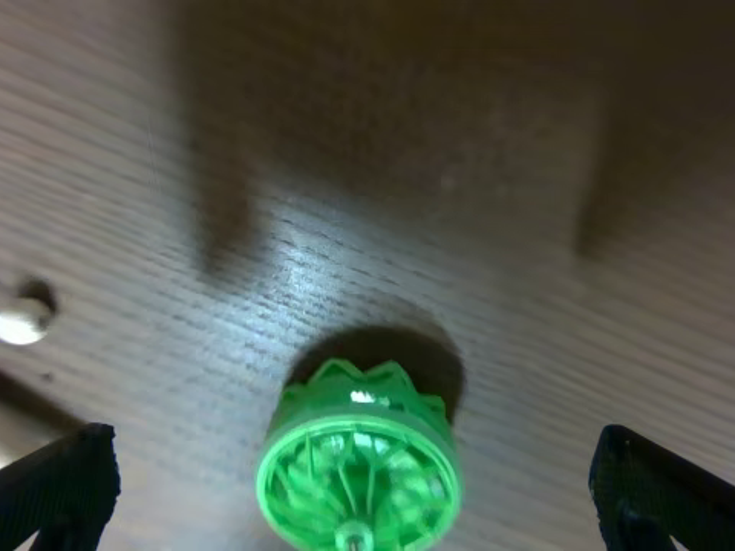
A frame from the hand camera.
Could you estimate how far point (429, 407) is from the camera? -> 125 mm
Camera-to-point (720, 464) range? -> 144 mm
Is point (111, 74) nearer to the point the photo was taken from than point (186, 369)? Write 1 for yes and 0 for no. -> 1
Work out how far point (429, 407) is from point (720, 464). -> 89 mm
